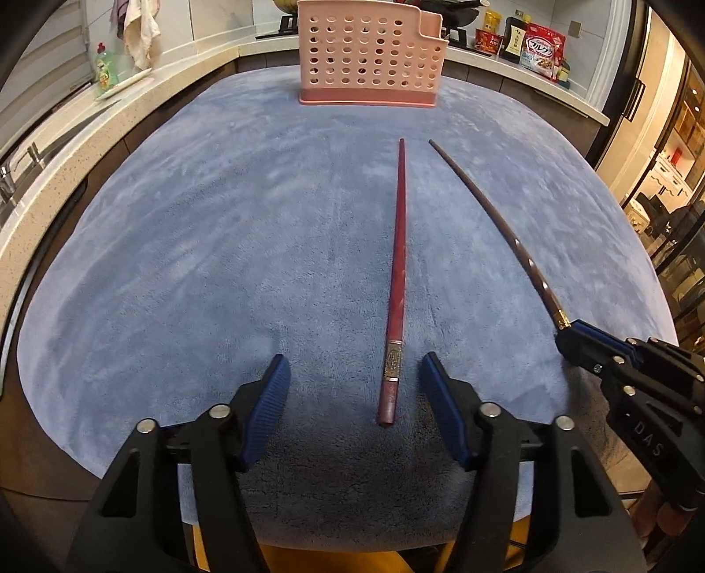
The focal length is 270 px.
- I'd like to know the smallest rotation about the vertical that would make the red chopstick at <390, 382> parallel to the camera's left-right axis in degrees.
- Roughly 83 degrees
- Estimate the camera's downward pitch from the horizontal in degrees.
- Roughly 59 degrees
